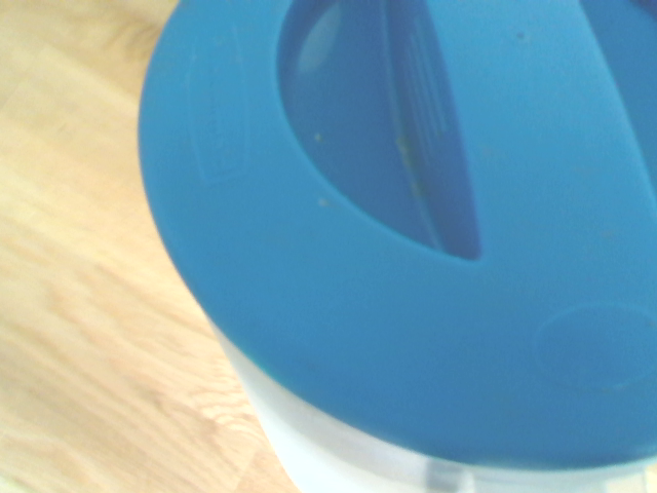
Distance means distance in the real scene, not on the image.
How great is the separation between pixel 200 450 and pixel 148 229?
5.56 inches

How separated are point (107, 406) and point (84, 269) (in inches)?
3.37

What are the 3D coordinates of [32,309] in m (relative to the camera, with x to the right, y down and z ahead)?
(-0.184, 0.043, 0.388)

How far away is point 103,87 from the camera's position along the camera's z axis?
1.358 feet

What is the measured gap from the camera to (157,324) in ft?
1.280

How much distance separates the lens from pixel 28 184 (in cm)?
39.8

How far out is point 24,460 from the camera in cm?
37.4

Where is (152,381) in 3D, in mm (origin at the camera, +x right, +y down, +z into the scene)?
(-108, 86, 383)

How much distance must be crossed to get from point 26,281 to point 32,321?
1.00 inches

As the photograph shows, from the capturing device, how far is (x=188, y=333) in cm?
39.0

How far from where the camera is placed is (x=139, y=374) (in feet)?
1.260

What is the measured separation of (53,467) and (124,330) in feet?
0.292

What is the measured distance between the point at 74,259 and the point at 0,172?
0.073 m

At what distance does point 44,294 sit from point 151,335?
71 millimetres

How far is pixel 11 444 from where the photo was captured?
0.375m

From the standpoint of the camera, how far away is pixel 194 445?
378 mm

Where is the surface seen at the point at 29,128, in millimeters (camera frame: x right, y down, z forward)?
(-193, -72, 404)

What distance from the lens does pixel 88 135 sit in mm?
407
